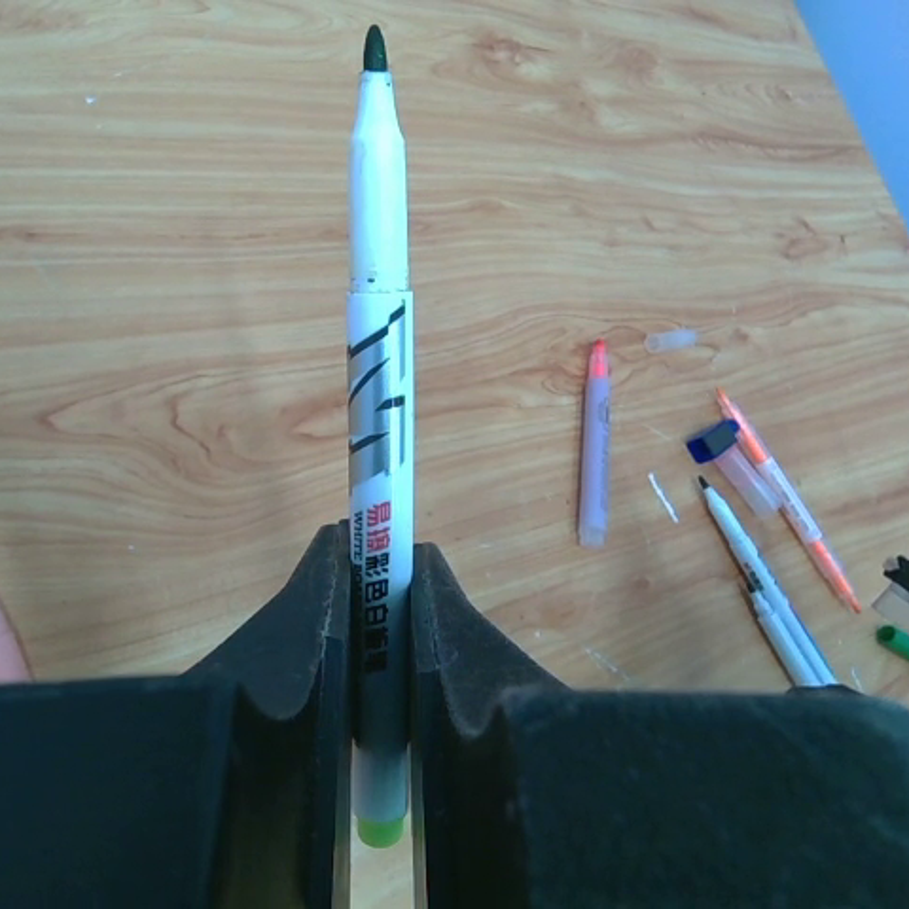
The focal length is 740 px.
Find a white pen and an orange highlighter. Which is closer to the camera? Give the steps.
White pen: at (379, 302), depth ≈ 10.5 cm
Orange highlighter: at (796, 510), depth ≈ 38.0 cm
Comparison: 10.5 < 38.0
Closer: white pen
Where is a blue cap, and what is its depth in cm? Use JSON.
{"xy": [714, 440], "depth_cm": 36.3}
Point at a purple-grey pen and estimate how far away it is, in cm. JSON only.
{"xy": [593, 472], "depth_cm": 32.2}
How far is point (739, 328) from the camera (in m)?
0.423
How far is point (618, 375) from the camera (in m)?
0.363
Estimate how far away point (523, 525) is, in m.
0.307
